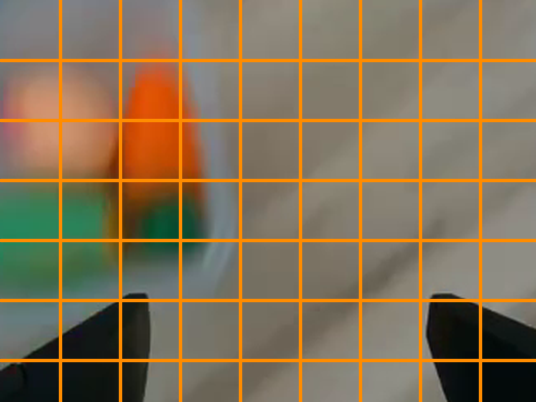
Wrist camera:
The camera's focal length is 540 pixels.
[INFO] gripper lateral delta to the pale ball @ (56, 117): left by 91 mm
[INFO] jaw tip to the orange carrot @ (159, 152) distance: 145 mm
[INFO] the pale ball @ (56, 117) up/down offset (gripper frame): up by 23 mm
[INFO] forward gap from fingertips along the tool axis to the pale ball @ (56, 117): 135 mm
